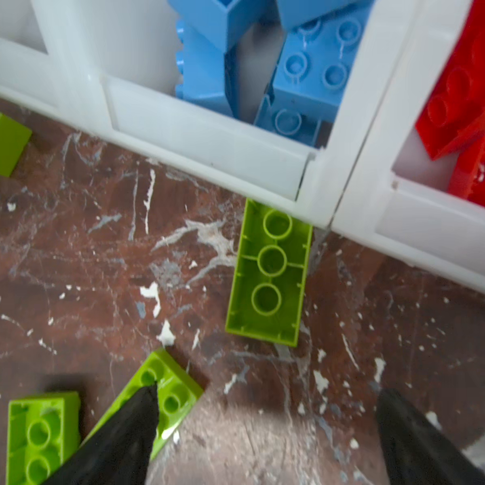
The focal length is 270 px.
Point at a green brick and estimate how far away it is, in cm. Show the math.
Pixel: (269, 280)
Edge pixels: (236, 267), (305, 278)
Size in the image = sqrt((305 - 236)^2 + (278 - 267)^2) = 70 px
Real size ≈ 3.1 cm
Distance from the camera = focal length * real size / size in the image = 270 * 3.1 / 70 = 12.0 cm
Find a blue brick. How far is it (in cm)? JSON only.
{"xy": [207, 68], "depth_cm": 12.1}
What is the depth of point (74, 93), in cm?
11.9
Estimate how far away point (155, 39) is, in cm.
13.4
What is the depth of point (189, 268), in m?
0.15
